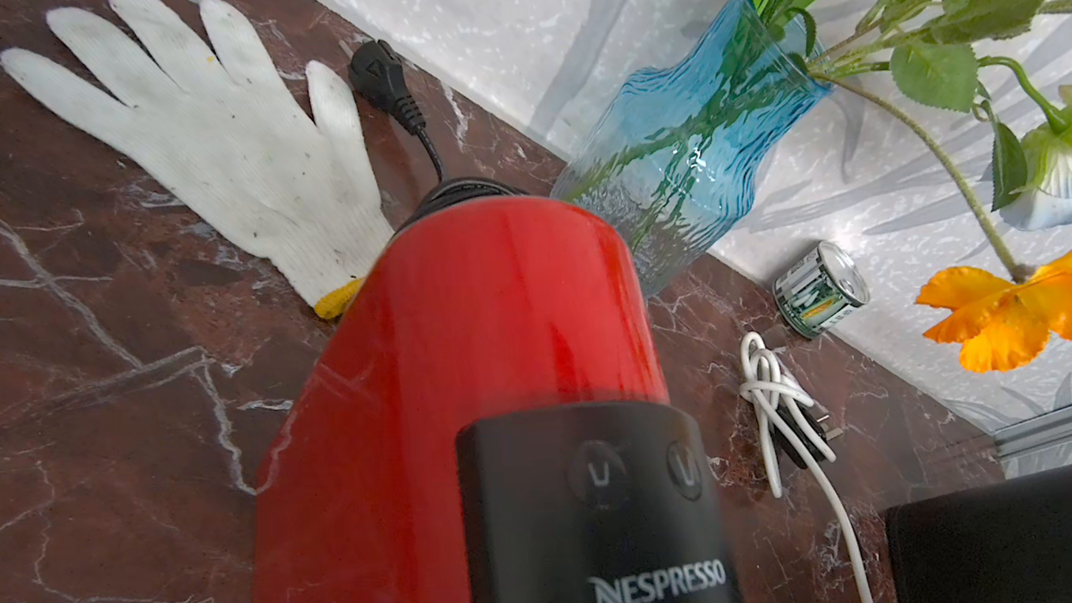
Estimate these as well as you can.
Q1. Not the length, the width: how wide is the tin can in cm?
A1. ~8.7 cm

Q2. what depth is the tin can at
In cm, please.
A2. ~53.9 cm

